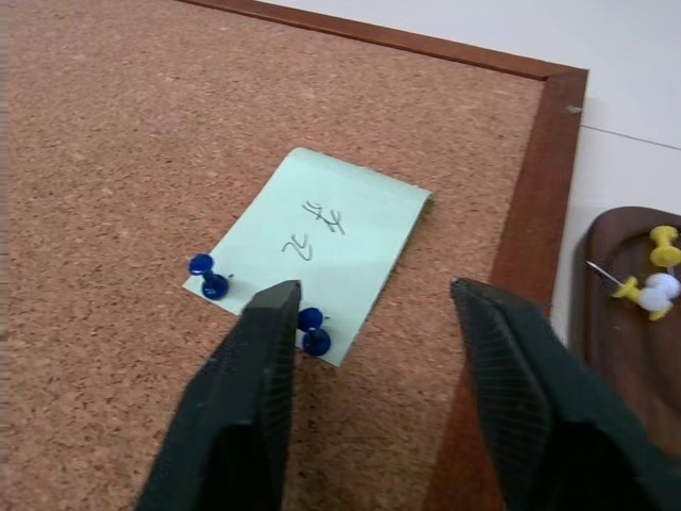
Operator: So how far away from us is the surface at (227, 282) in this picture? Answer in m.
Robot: 0.117 m, roughly.
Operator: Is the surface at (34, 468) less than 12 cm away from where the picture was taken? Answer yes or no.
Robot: Yes.
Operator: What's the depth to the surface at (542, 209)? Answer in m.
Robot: The depth is 0.138 m.
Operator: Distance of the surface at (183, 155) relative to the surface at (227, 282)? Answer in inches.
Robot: I'd say 2.5 in.
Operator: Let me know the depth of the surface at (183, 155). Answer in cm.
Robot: About 15.4 cm.
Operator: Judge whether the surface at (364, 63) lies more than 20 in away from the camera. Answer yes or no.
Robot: No.
